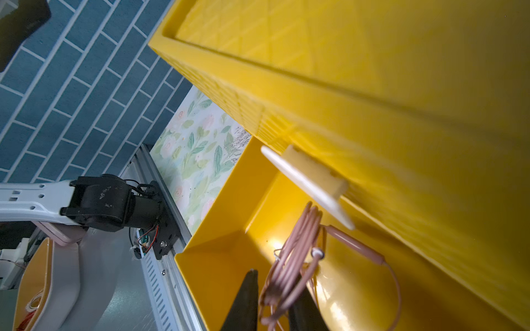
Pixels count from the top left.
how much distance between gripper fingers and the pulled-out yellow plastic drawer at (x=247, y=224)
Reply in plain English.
I estimate 12.6 cm.
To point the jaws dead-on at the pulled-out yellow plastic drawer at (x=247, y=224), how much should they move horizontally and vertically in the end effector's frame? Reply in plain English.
Move the gripper 2.5 cm left and 6.1 cm down.
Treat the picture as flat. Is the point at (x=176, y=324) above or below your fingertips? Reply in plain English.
In the picture, the point at (x=176, y=324) is below the fingertips.
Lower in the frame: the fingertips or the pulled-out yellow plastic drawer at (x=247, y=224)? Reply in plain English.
The fingertips are lower in the frame.
